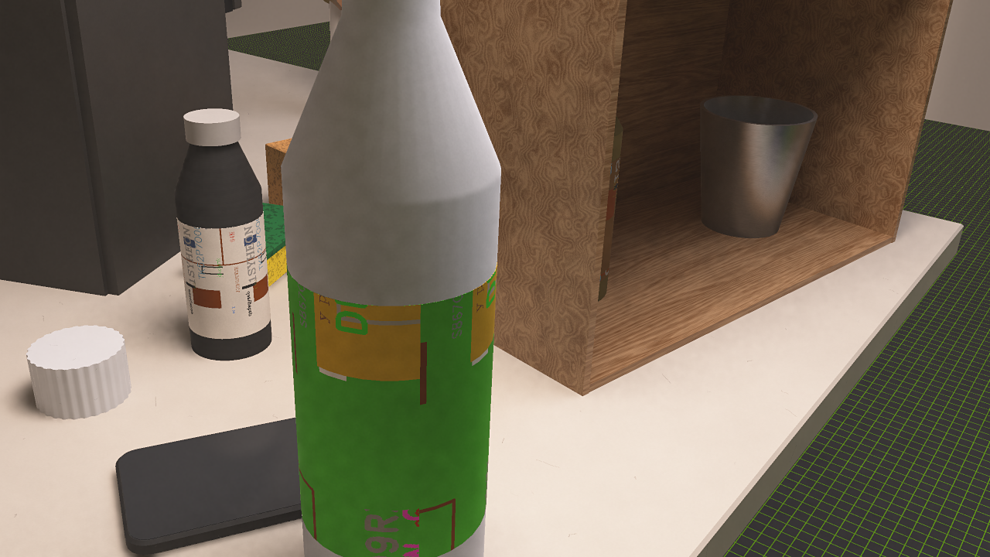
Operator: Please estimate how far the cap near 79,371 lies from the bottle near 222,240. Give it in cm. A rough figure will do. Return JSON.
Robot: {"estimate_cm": 10}
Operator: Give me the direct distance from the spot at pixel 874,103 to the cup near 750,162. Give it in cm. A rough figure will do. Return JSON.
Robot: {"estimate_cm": 13}
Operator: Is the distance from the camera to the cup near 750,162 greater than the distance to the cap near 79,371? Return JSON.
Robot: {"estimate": true}
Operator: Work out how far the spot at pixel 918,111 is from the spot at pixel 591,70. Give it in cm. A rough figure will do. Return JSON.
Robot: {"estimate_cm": 38}
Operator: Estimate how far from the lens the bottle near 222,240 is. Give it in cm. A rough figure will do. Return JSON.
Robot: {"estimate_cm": 53}
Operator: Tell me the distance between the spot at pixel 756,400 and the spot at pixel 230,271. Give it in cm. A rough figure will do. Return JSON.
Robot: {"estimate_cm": 31}
